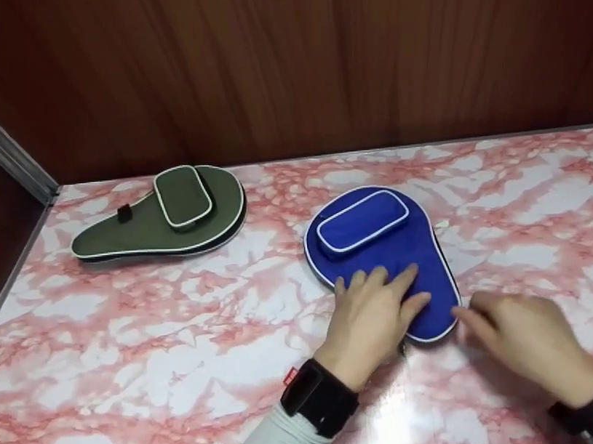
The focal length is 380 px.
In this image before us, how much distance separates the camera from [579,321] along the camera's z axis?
0.47 meters

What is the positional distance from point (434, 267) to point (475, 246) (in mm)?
111

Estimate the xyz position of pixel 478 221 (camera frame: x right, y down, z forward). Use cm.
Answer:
(30.3, -0.1, 60.3)

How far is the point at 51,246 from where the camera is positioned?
739 mm

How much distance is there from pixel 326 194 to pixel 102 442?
481 millimetres

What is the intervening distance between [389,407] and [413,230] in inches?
9.74

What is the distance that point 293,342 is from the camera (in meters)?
0.54

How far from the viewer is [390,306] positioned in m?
0.44

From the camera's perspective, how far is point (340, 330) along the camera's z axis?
16.90 inches

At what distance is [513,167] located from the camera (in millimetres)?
659

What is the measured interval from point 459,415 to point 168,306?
44.2cm

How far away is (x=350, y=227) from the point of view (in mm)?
573

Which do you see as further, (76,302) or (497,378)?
(76,302)

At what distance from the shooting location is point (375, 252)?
0.56 m

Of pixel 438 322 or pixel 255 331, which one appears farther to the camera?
pixel 255 331

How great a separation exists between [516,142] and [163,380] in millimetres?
724

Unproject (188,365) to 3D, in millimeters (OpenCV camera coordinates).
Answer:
(-148, 200, 554)

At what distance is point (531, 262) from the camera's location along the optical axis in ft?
1.77

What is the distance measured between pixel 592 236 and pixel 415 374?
36.2 cm

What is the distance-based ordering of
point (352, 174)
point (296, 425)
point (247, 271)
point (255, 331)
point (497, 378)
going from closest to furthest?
1. point (296, 425)
2. point (497, 378)
3. point (255, 331)
4. point (247, 271)
5. point (352, 174)

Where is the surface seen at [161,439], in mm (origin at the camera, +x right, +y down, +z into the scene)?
(-166, 271, 500)

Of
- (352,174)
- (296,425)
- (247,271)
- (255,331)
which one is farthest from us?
(352,174)

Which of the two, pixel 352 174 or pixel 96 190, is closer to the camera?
pixel 352 174
